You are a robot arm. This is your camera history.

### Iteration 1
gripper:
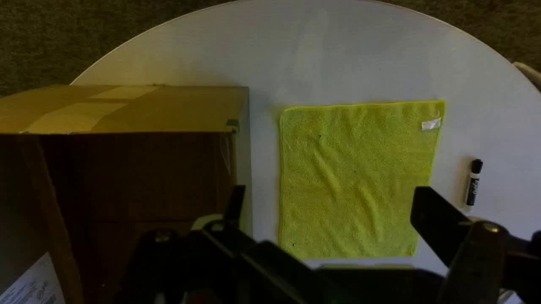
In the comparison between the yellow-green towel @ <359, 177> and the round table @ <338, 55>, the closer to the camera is the round table.
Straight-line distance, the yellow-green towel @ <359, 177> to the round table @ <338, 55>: 24.9 cm.
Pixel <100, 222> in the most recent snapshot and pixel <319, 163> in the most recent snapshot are 47.7 cm apart.

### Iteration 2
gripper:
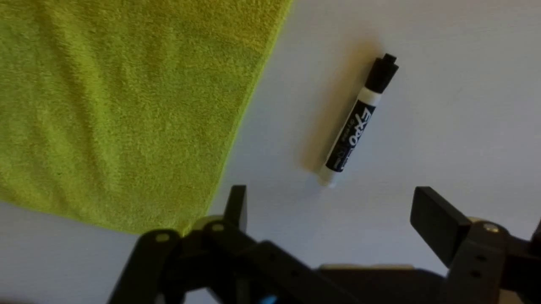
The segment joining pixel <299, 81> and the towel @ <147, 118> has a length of 12.7 cm.
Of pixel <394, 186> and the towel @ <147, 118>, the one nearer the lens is the towel @ <147, 118>.
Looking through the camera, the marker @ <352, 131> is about 25.8 cm away.

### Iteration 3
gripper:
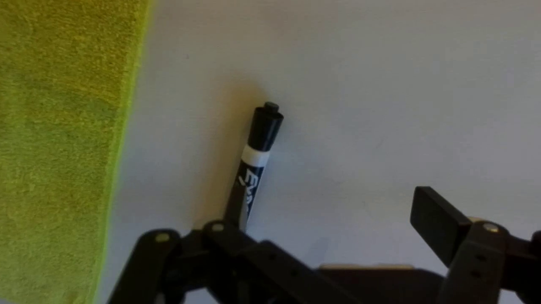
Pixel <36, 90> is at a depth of 19.7 cm.
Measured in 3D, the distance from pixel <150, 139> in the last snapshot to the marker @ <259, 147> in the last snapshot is 7.7 cm.

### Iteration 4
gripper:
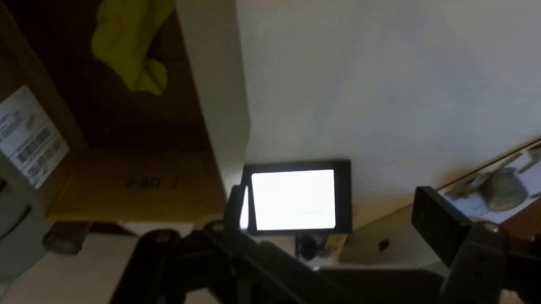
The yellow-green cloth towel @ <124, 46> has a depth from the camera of 54.5 cm.
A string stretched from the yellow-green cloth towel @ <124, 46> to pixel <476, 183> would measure 88.7 cm.
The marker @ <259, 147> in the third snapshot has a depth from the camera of 19.4 cm.
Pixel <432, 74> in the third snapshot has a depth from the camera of 18.6 cm.
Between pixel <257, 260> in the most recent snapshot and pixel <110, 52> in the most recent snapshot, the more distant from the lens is pixel <110, 52> in the most recent snapshot.
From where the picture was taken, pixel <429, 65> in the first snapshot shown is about 55.5 cm away.
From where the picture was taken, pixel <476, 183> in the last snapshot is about 82.1 cm away.
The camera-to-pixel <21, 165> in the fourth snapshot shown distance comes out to 51.9 cm.
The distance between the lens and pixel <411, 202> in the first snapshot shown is 66.3 cm.
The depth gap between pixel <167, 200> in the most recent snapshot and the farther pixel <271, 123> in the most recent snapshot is 17.9 cm.
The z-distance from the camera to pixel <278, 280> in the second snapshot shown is 8.3 cm.
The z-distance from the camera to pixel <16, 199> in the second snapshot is 29.2 cm.
